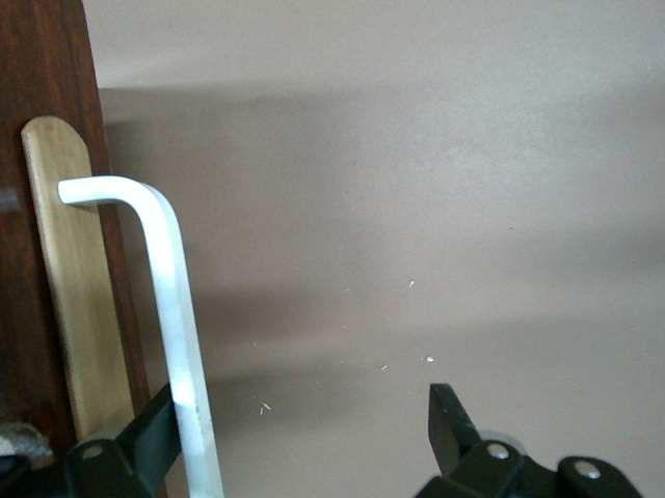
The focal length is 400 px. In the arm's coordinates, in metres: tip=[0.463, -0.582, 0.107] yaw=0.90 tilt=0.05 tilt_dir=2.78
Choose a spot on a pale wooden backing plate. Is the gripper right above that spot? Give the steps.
Pale wooden backing plate: at (56, 153)
Spot straight below the gripper: (323, 334)
Gap right in the picture ≈ -0.081 m
Gap up in the picture ≈ 0.098 m
Picture right, in the arm's axes = (cos(yaw), sin(yaw)) = (cos(0.90), sin(0.90)) = (0.622, 0.783)
Picture up, in the arm's axes = (-sin(yaw), cos(yaw)) = (-0.783, 0.622)
Move = gap right * picture right + gap up * picture up = -0.081 * (0.622, 0.783) + 0.098 * (-0.783, 0.622) = (-0.127, -0.002) m
New position = tip + move = (0.463, -0.582) + (-0.127, -0.002) = (0.336, -0.584) m
Distance to move = sqrt((-0.127)^2 + (-0.002)^2) = 0.127 m
Lined up (within 0.02 m)? 0.127 >= 0.02, so no
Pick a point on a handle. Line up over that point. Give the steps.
Handle: at (156, 213)
Spot straight below the gripper: (323, 334)
Gap right in the picture ≈ -0.045 m
Gap up in the picture ≈ 0.076 m
Picture right, in the arm's axes = (cos(yaw), sin(yaw)) = (cos(0.90), sin(0.90)) = (0.622, 0.783)
Picture up, in the arm's axes = (-sin(yaw), cos(yaw)) = (-0.783, 0.622)
Move = gap right * picture right + gap up * picture up = -0.045 * (0.622, 0.783) + 0.076 * (-0.783, 0.622) = (-0.087, 0.012) m
New position = tip + move = (0.463, -0.582) + (-0.087, 0.012) = (0.376, -0.570) m
Distance to move = sqrt((-0.087)^2 + 0.012^2) = 0.088 m
Lined up already (within 0.02 m)? 0.088 >= 0.02, so no
